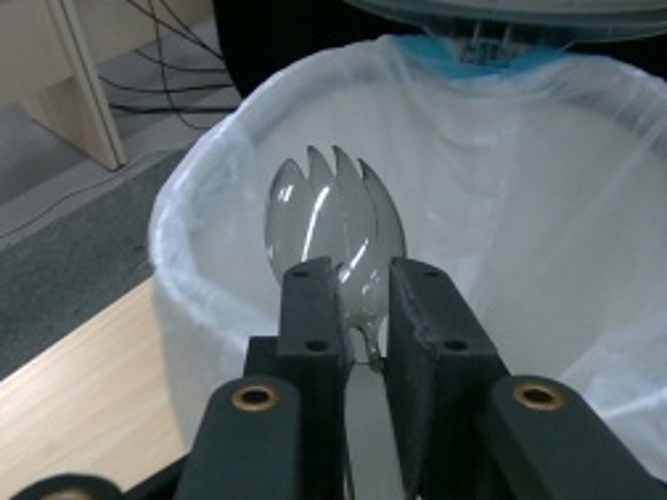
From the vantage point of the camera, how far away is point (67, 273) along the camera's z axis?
1.415 meters

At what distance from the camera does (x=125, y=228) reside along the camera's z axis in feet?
5.035

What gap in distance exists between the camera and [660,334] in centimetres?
16.5

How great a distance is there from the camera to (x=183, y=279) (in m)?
0.178

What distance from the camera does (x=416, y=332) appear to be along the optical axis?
0.276 ft

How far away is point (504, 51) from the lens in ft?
0.911

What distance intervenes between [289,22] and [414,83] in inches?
37.74

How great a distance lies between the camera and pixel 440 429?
0.079m

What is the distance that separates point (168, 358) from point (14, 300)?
1.375 m

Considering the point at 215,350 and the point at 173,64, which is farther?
the point at 173,64

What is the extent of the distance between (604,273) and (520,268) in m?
0.060

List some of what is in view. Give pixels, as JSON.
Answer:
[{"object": "single clear plastic spork", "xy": [337, 218]}]

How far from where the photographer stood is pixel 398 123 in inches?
12.17

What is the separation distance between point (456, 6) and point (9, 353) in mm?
1290

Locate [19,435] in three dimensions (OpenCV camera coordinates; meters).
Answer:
(-0.229, 0.135, 0.406)

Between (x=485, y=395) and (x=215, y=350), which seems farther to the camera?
(x=215, y=350)

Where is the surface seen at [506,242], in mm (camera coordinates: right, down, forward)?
(97, -4, 326)

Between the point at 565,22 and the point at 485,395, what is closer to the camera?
the point at 485,395
